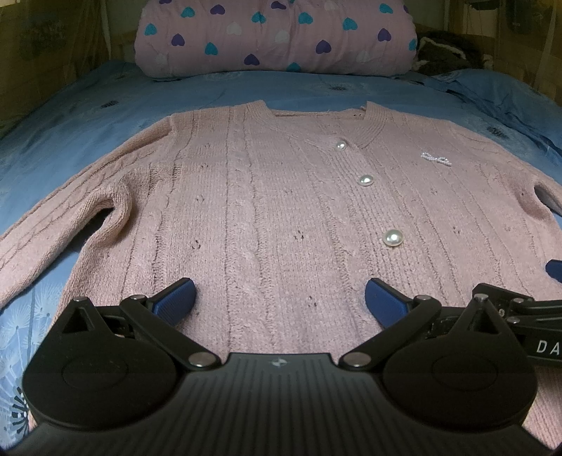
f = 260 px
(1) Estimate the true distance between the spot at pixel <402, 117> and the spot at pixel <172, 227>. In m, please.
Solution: approx 0.343 metres
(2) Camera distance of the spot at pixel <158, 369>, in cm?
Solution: It's 5.1 centimetres away.
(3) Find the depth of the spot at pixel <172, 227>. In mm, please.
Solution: Roughly 178 millimetres from the viewpoint.
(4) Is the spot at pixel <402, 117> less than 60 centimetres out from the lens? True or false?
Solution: true
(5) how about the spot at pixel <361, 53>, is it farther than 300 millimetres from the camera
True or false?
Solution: true
